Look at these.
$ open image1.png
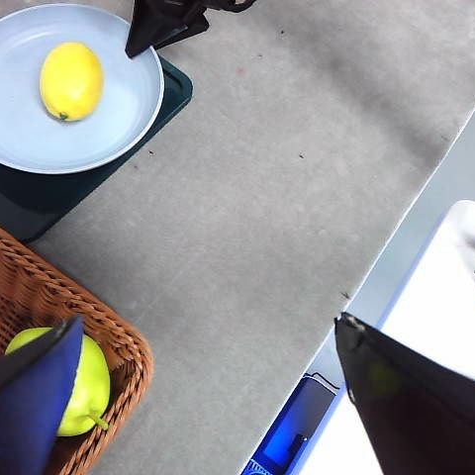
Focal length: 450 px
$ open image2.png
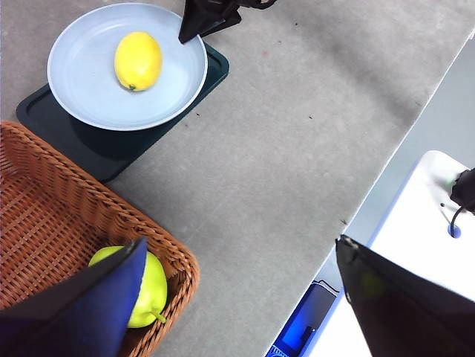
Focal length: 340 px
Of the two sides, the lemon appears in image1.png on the left.
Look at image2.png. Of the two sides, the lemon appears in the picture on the left.
